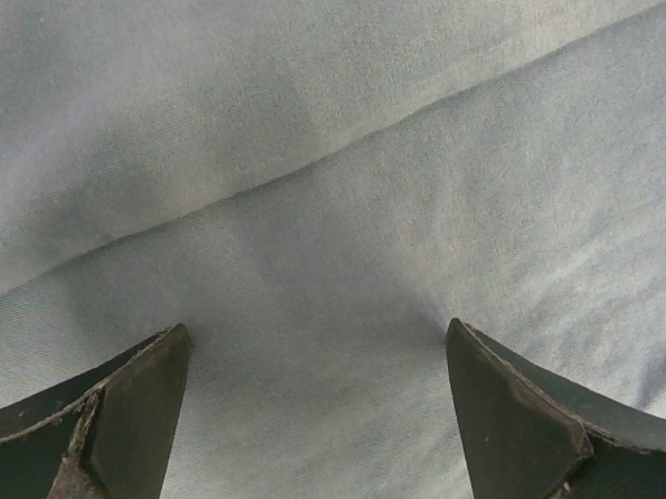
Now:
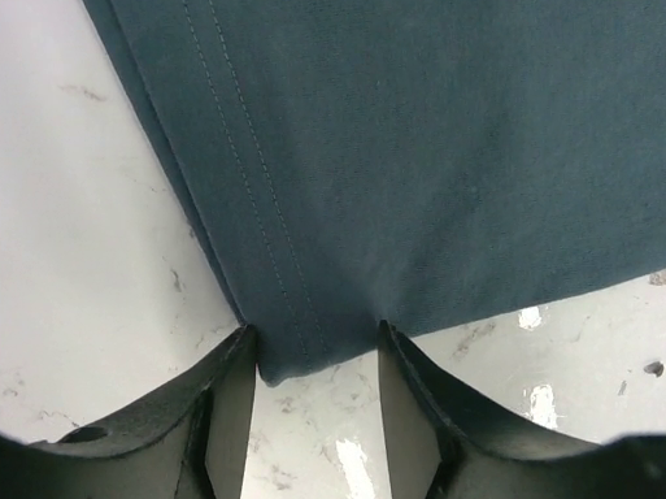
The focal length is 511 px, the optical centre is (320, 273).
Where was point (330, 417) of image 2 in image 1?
out of view
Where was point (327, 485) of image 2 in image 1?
out of view
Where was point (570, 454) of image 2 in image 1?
on the gripper
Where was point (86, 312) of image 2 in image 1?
out of view
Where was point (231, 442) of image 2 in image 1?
on the gripper
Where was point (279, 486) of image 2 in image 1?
out of view
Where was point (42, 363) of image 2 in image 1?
out of view
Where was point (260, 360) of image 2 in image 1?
on the gripper
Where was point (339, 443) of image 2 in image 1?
out of view
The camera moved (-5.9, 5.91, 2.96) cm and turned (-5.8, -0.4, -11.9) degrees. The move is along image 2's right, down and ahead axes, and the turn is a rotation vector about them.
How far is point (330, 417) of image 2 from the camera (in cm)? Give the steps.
In image 1: out of view, so can't triangulate
Depth ≈ 17.1 cm
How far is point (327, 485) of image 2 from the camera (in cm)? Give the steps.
In image 1: out of view, so can't triangulate
Depth ≈ 18.2 cm
